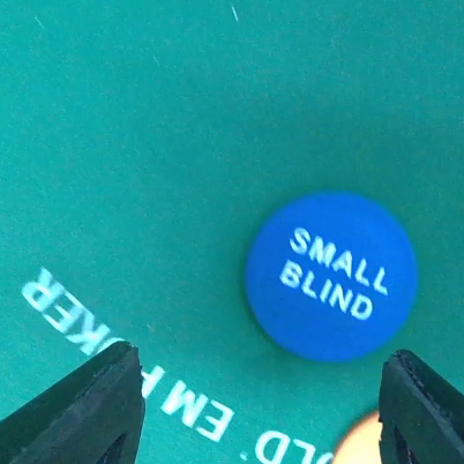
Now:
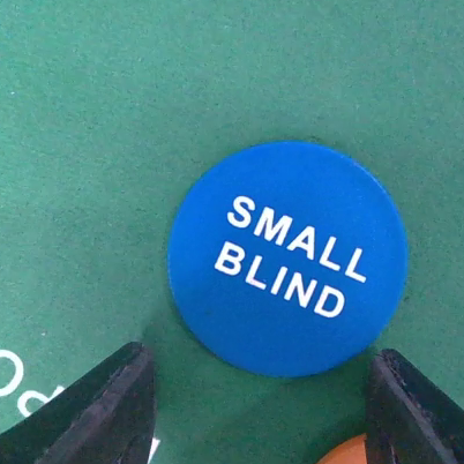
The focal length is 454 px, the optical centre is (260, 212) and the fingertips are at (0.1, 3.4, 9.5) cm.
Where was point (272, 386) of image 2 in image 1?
[318, 369]
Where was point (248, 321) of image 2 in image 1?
[303, 320]
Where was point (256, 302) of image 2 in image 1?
[310, 306]
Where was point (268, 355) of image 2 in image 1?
[317, 345]
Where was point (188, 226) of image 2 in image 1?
[261, 249]
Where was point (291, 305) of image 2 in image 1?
[334, 309]
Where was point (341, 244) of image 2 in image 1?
[370, 264]
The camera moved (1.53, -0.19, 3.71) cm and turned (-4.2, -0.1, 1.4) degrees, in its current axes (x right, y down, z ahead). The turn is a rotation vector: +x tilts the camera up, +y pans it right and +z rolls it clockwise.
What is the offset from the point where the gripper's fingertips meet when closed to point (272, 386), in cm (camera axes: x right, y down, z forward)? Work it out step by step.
Same point in image 1: (318, 369)
Lens distortion: small
Corrected for the turn = (318, 369) rotated by (4.2, 0.1, -1.4) degrees = (321, 331)
Disparity in y = 331 - 386 = -55 px
Pixels from centre = 331 - 212 = 119 px
Depth = (focal length * move down - pixels from centre * move ahead) / disparity = (454 * (-0.19) - 119 * 3.71) / (-55) = (-86.26 - 441.49) / (-55) = -527.75 / (-55) = 9.6 cm
Right of the camera = (x - centre x) * depth / focal length = (272 - 260) * 9.6 / 454 = 0.3 cm
Down from the camera = (y - centre y) * depth / focal length = (386 - 212) * 9.6 / 454 = 3.7 cm
Offset = (right, down, depth) - fingertips = (0.3, 3.7, 9.6) - (0.1, 3.4, 9.5) = (0.2, 0.3, 0.1) cm
Between the fingers? yes
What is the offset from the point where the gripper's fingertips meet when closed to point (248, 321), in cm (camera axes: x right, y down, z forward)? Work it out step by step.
Same point in image 1: (303, 320)
Lens distortion: small
Corrected for the turn = (303, 320) rotated by (4.2, 0.1, -1.4) degrees = (305, 284)
Disparity in x = 305 - 248 = 57 px
Pixels from centre = 305 - 260 = 45 px
Depth = (focal length * move right - pixels from centre * move ahead) / disparity = (454 * 1.53 - 45 * 3.71) / 57 = (694.62 - 166.95) / 57 = 527.67 / 57 = 9.3 cm
Right of the camera = (x - centre x) * depth / focal length = (248 - 260) * 9.3 / 454 = -0.2 cm
Down from the camera = (y - centre y) * depth / focal length = (321 - 212) * 9.3 / 454 = 2.2 cm
Offset = (right, down, depth) - fingertips = (-0.2, 2.2, 9.3) - (0.1, 3.4, 9.5) = (-0.3, -1.2, -0.2) cm
Between the fingers? maybe
